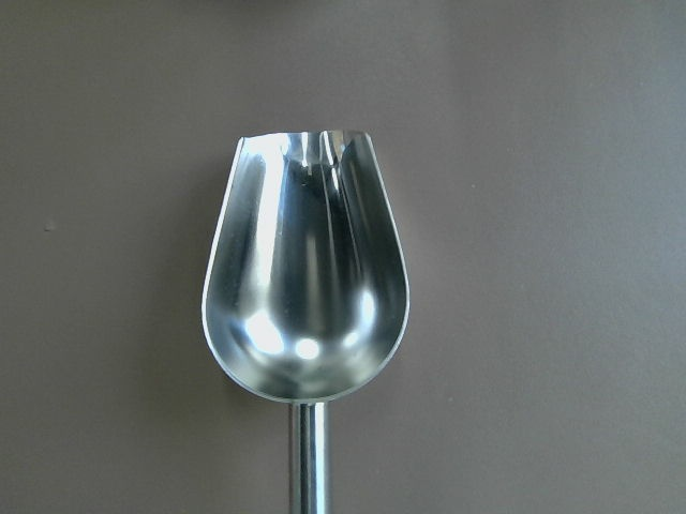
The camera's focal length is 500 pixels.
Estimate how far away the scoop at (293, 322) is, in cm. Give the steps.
Real size: about 9.4 cm
Edge pixels: (203, 322), (405, 322)
Apparent size = 405 - 203 = 202 px
Depth = focal length * real size / apparent size = 500 * 9.4 / 202 = 23.3 cm
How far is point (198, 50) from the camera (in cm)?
29.3
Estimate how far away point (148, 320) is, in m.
0.277
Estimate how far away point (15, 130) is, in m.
0.296
